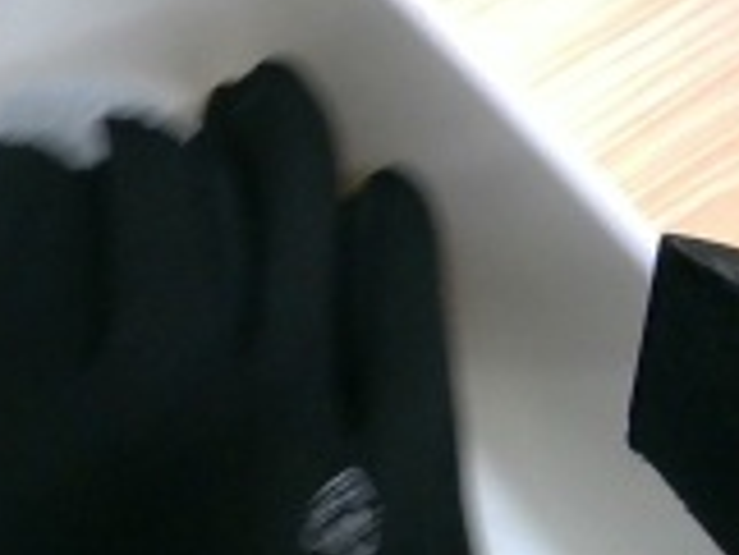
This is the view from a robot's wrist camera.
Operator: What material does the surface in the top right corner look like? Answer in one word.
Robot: Wood
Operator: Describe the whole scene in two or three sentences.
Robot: A black glove-like item fills much of the left side of this blurry close-up, with a small grey patch near the bottom. Behind it is a smooth whitish surface with a diagonal edge, and a light wood-grain surface shows beyond that. A black angular piece, probably part of the gripper, sticks in from the right.
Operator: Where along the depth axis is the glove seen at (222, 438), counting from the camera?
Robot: Around 0.210 m
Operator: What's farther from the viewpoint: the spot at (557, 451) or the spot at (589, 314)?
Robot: The spot at (557, 451)
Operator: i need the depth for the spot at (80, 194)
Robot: Around 0.231 m
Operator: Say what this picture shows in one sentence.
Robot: A dark glove with its fingers pointing up lies in or against a pale, smooth container, with a black gripper part at the right edge.
